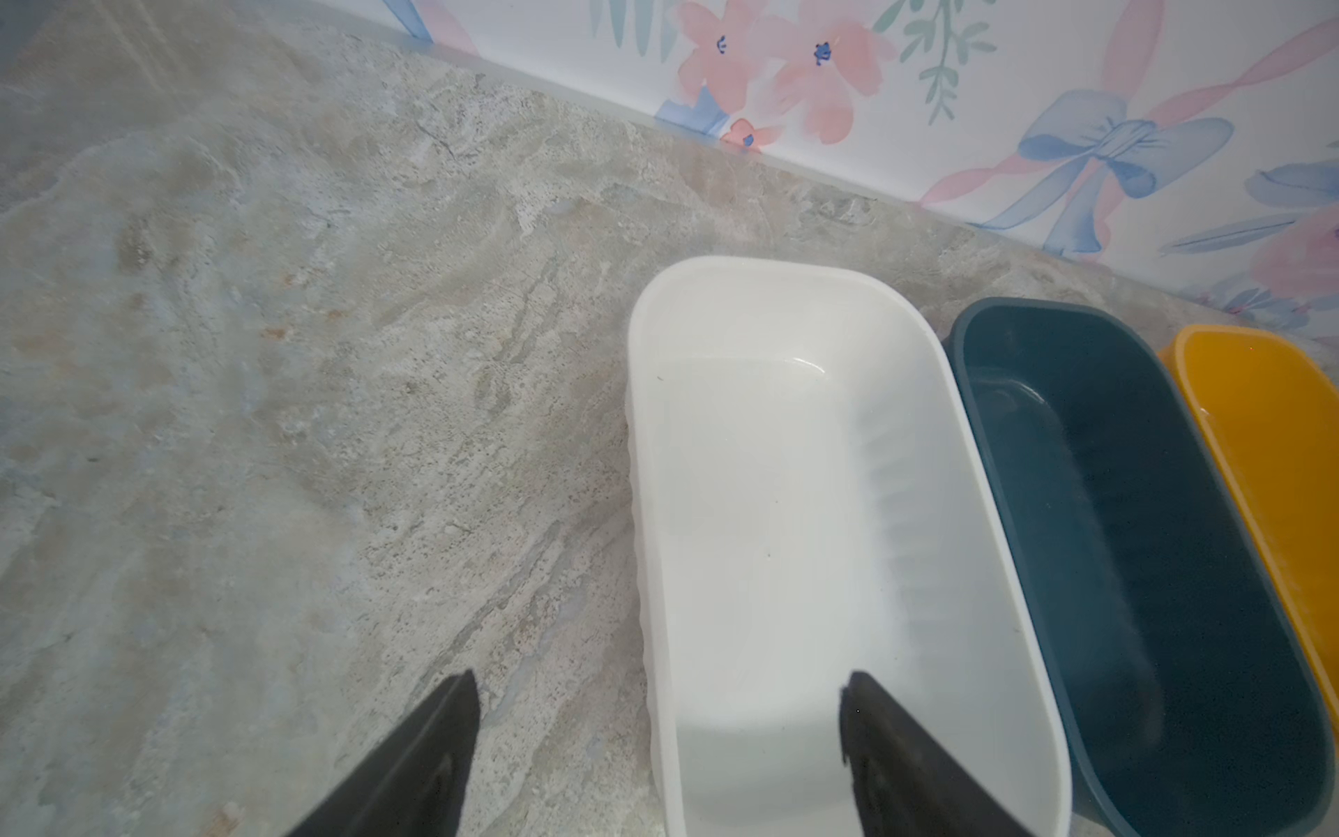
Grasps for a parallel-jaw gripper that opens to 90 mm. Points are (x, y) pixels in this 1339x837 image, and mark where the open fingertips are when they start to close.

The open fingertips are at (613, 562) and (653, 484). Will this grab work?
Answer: No

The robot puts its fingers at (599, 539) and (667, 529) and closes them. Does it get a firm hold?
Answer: Yes

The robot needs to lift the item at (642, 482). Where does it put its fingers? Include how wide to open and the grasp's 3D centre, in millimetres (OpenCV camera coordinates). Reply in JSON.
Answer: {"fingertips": [[602, 543], [666, 536]], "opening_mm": 29, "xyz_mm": [-11, 46, 207]}

